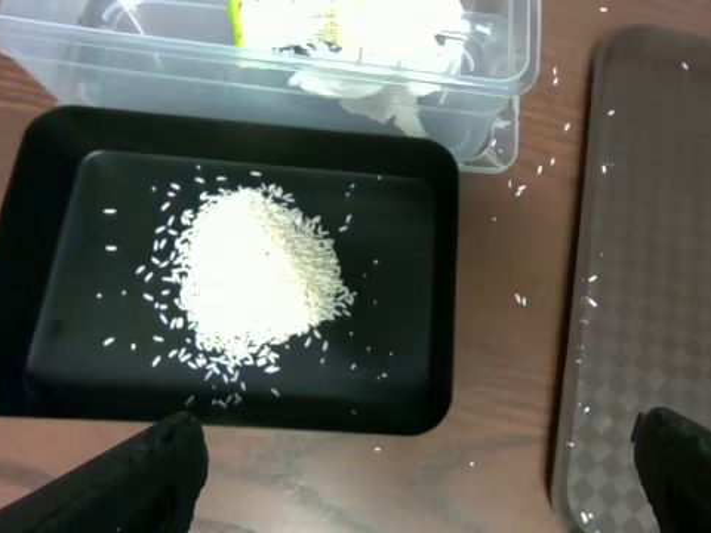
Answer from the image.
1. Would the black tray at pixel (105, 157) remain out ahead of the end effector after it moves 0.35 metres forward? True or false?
false
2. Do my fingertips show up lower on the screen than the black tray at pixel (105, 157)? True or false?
true
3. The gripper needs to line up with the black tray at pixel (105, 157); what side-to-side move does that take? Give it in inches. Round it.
left 8 inches
